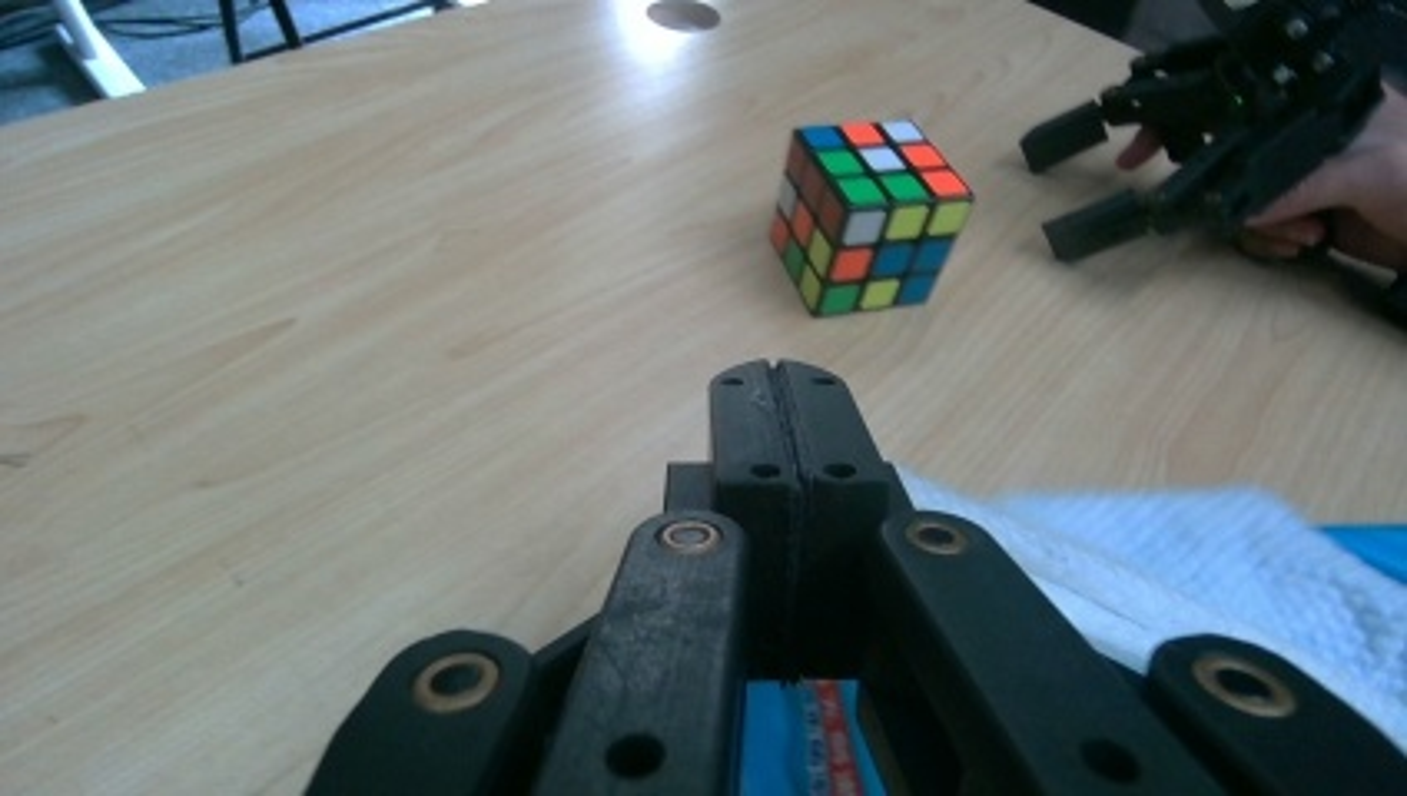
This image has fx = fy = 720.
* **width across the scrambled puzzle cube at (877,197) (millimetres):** 80
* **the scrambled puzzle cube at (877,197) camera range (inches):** 10.5
